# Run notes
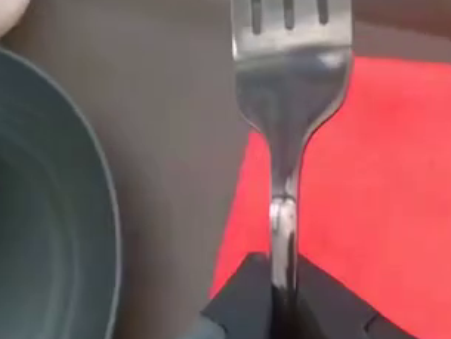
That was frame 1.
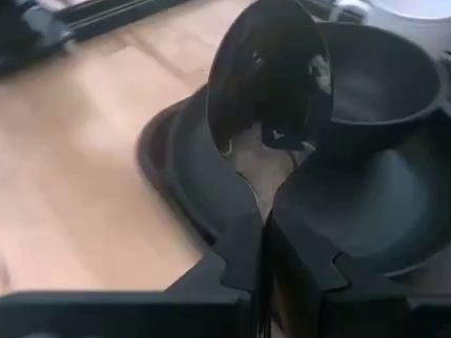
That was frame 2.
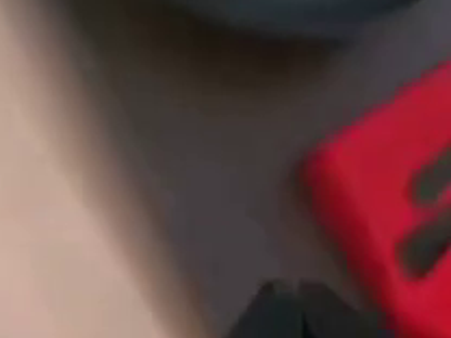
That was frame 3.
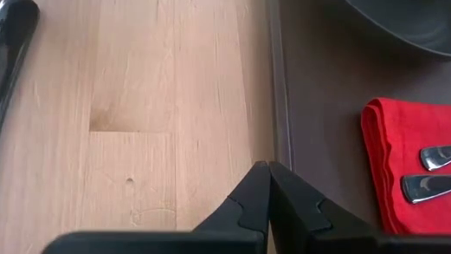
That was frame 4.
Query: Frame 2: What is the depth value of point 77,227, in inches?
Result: 11.1 inches.
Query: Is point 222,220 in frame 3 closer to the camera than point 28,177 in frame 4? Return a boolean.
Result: False
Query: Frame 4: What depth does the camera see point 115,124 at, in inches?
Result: 6.5 inches.
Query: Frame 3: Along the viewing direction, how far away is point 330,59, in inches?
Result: 12.9 inches.
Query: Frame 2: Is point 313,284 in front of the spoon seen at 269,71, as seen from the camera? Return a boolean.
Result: True
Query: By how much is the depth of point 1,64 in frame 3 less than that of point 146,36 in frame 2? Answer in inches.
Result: 8.3 inches.
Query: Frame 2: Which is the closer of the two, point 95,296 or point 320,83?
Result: Point 95,296.
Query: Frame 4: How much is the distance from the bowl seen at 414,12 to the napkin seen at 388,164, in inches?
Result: 6.8 inches.
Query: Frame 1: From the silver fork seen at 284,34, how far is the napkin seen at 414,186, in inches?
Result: 5.0 inches.
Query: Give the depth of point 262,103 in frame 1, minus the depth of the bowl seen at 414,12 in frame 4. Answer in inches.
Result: -6.2 inches.
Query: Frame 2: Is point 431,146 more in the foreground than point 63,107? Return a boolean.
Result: True
